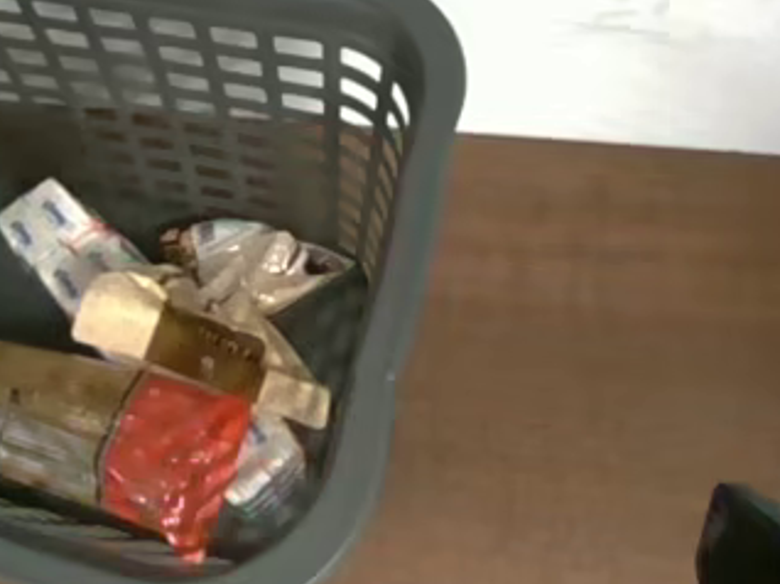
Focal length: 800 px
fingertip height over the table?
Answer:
about 47.0 cm
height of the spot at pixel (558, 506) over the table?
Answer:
about 0.0 cm
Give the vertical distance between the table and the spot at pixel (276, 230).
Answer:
about 5.6 cm
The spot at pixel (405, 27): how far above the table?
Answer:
about 27.8 cm
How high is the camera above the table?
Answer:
about 56.9 cm
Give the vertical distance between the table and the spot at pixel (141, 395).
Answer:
about 12.4 cm
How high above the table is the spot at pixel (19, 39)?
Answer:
about 21.0 cm
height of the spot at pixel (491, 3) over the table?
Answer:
about 15.3 cm
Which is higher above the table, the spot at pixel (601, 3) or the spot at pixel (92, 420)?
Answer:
the spot at pixel (601, 3)
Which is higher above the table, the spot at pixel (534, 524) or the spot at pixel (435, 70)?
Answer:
the spot at pixel (435, 70)
